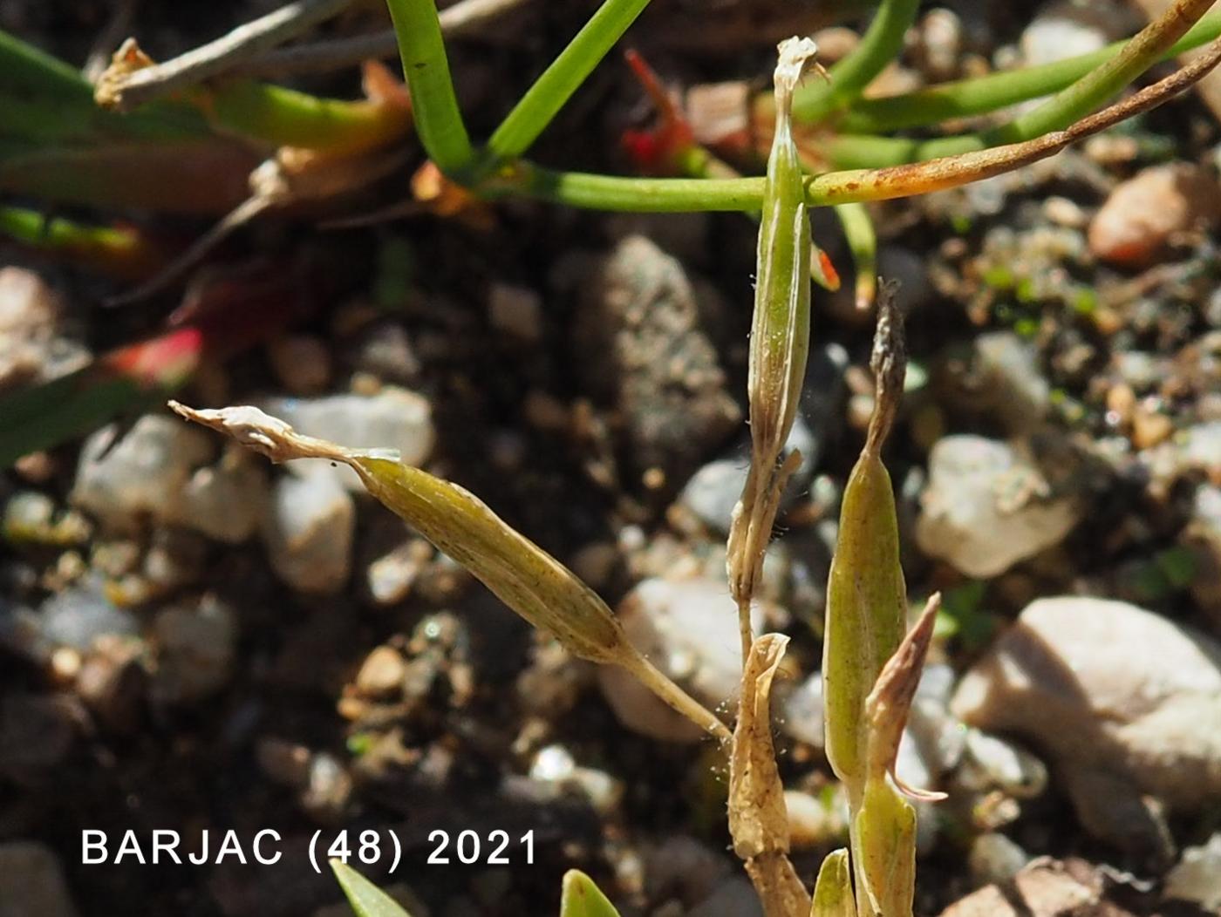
**Question:** Taking depth into account, what's the distance between the green seed capsule at x=473, y=548 and the stone with rough texture at x=653, y=358 (centimeters)?
**Answer:** 2.3 centimeters

**Question:** what is distance of the green seed capsule at x=473, y=548 to the camera
[centimeters]
**Answer:** 5.1 centimeters

**Question:** Actual length of the green seed capsule at x=473, y=548, please. [centimeters]
**Answer:** 1.8 centimeters

